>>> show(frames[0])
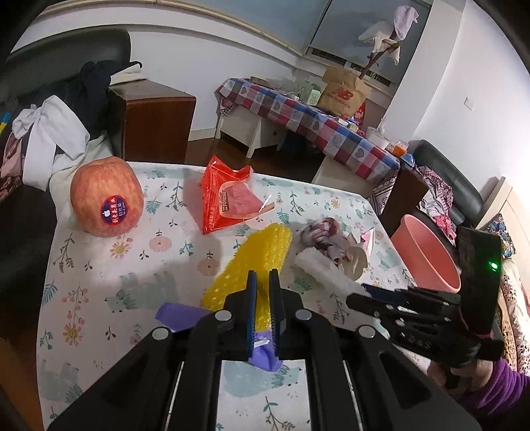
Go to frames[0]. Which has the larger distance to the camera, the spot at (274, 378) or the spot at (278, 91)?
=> the spot at (278, 91)
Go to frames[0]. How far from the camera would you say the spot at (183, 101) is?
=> 37.4 cm
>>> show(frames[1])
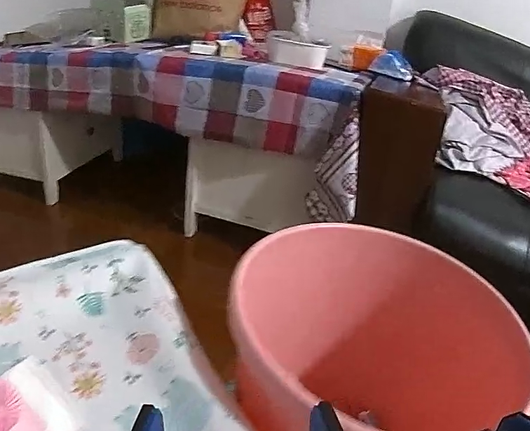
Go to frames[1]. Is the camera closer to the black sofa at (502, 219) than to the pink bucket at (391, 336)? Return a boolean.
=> false
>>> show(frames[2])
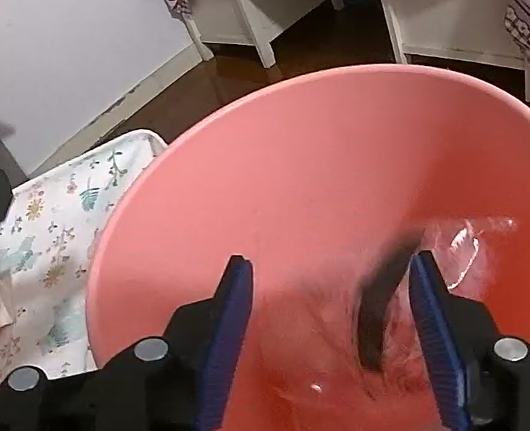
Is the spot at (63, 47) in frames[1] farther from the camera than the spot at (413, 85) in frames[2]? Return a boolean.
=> true
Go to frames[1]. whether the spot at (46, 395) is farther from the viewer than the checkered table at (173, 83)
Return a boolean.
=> false
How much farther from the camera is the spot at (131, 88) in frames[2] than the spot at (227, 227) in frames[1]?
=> 22.9 cm
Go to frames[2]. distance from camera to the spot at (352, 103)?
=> 25.6 cm
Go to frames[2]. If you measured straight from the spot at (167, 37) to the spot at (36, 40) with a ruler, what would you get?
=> 51.4 cm
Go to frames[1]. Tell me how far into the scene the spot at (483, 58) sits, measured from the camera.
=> 118.4 cm
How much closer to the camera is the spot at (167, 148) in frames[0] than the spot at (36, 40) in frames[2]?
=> 81.3 cm
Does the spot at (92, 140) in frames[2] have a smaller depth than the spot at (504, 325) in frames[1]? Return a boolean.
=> false
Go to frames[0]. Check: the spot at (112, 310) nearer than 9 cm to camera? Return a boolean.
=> false
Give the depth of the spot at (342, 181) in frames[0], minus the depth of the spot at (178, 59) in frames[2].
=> -47.1 cm
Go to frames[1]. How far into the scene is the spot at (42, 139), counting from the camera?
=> 123.2 cm
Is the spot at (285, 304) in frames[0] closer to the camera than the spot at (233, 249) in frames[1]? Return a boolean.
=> true
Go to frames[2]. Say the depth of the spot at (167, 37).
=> 156.4 cm
